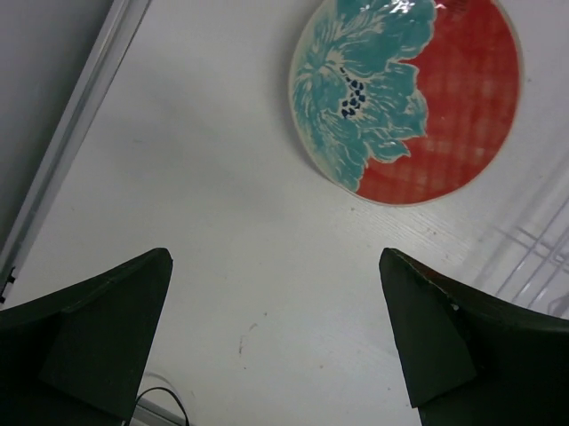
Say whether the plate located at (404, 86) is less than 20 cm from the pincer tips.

no

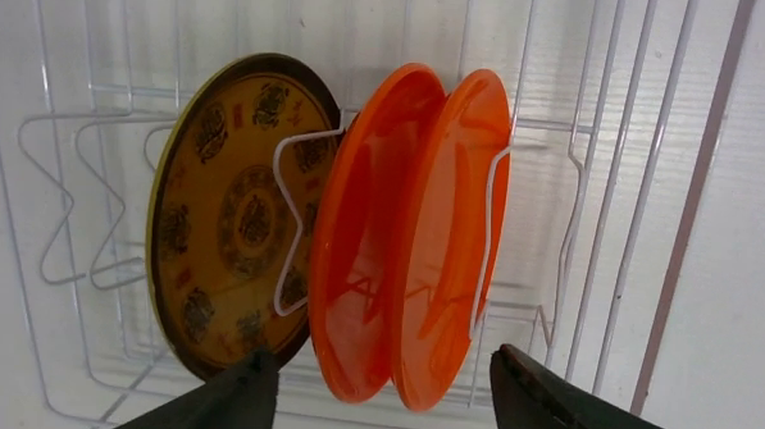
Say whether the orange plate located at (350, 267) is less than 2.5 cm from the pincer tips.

no

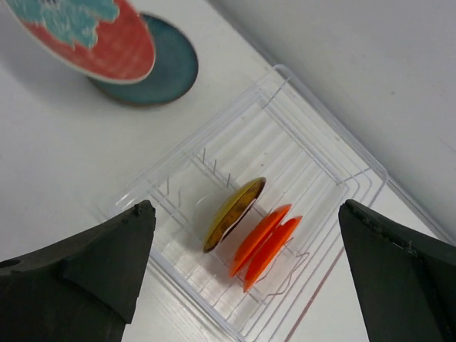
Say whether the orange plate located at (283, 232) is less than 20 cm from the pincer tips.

no

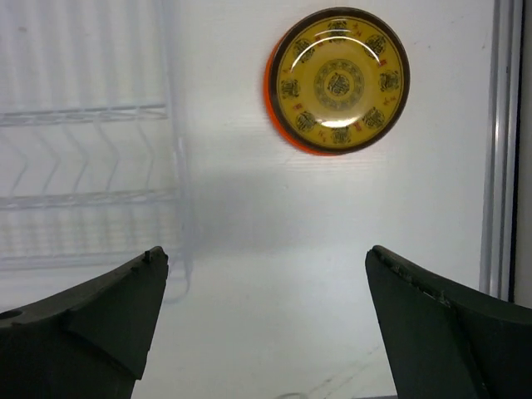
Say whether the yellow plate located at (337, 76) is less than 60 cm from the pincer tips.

yes

